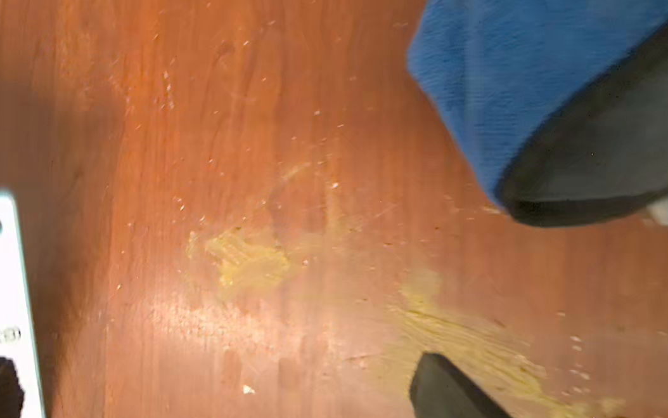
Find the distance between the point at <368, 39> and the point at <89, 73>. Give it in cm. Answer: 18.0 centimetres
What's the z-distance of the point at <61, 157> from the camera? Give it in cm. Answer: 25.7 centimetres
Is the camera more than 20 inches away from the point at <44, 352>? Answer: no
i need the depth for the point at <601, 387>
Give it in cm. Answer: 21.1 centimetres
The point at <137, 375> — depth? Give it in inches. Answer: 10.3 inches
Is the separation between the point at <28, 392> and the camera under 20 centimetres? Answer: no
